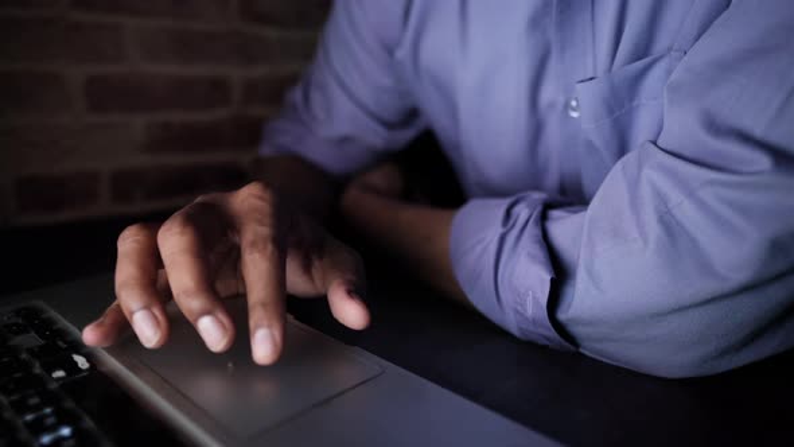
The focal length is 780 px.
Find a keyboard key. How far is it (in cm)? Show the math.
Pixel: (51, 420)
Endpoints: (24, 426), (78, 416)
Size in pixels = √((78 − 24)² + (426 − 416)²) = 55 px
True size ≈ 1.7 cm
Distance from the camera = focal length × true size ÷ size in pixels = 780 × 1.7 ÷ 55 = 24.1 cm
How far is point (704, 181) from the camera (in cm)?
29.1
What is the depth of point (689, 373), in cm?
30.3
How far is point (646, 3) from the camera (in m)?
0.36
